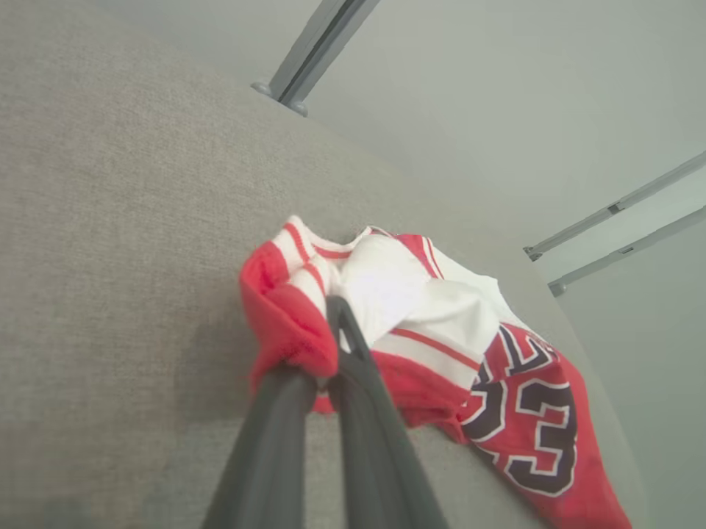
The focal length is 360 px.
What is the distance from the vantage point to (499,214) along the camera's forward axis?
1025 mm

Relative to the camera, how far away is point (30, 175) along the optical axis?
0.12 metres

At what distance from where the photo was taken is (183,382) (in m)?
0.12

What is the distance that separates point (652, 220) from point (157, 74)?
1.22 metres

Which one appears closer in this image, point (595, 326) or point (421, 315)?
point (421, 315)

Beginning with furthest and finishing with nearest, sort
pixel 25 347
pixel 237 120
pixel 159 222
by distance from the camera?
pixel 237 120, pixel 159 222, pixel 25 347

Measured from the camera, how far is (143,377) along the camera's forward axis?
0.382 feet

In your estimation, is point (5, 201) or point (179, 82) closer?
point (5, 201)

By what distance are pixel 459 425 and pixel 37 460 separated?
0.648 ft

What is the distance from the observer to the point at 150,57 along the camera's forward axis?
0.702 ft

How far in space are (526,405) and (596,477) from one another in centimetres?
7.2

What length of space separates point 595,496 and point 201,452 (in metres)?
0.24

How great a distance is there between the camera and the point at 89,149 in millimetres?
146

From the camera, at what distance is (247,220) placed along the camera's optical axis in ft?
0.64

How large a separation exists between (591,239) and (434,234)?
0.93 m

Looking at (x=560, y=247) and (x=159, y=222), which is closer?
(x=159, y=222)

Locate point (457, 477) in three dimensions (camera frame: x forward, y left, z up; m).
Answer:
(0.208, -0.061, -0.125)

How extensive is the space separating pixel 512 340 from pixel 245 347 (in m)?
0.14

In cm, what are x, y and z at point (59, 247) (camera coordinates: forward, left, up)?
(11.7, 10.3, 0.6)

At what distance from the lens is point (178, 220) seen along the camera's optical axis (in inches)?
6.30

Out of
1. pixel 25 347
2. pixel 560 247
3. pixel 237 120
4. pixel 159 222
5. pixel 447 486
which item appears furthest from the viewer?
pixel 560 247

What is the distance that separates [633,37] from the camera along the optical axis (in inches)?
26.09

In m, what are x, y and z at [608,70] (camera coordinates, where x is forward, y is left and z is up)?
(0.709, -0.484, 0.369)
